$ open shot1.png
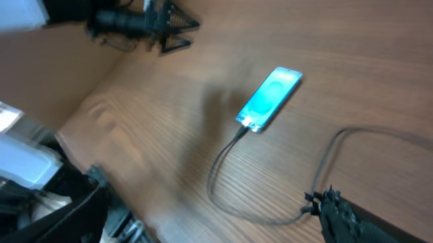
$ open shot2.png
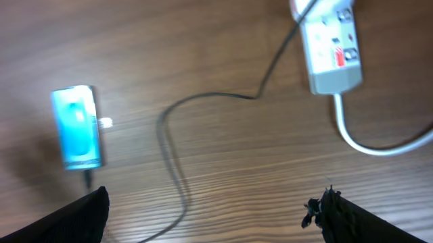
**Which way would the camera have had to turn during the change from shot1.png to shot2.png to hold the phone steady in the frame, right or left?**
left

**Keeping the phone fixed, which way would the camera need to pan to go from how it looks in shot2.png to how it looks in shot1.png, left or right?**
left

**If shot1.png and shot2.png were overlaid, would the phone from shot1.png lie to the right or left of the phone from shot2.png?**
right

